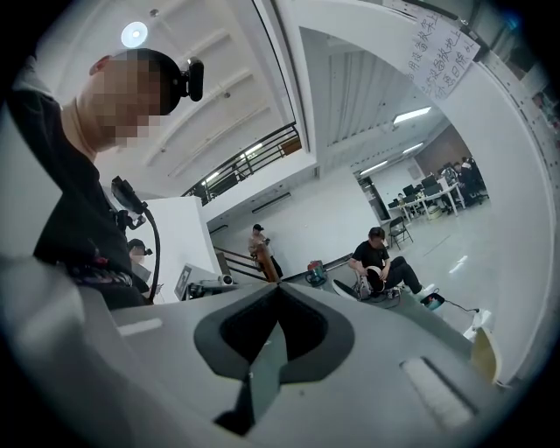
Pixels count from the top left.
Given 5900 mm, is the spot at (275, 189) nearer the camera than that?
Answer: Yep
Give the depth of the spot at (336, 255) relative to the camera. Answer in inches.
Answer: Approximately 138.2 in
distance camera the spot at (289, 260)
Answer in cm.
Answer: Approximately 383.1 cm
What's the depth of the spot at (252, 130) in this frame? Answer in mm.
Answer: Approximately 4783 mm
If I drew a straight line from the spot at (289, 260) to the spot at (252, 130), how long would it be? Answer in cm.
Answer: Approximately 516.4 cm
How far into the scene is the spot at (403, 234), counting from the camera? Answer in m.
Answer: Approximately 2.903 m
